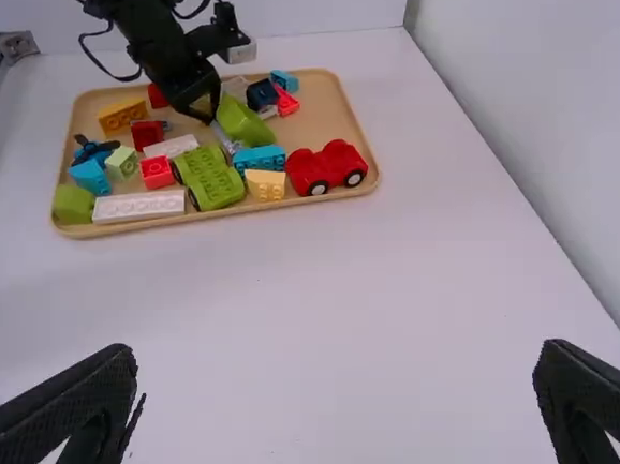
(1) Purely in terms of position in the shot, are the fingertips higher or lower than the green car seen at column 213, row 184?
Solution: lower
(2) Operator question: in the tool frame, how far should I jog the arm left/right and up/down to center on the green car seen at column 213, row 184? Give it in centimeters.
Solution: left by 14.1; down by 10.9
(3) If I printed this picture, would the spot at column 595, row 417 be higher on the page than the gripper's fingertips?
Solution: no
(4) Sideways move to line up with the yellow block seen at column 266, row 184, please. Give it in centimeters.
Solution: left by 8.1
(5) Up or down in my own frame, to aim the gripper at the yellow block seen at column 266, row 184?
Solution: down
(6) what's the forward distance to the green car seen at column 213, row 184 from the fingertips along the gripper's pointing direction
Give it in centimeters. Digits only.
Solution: 37.4
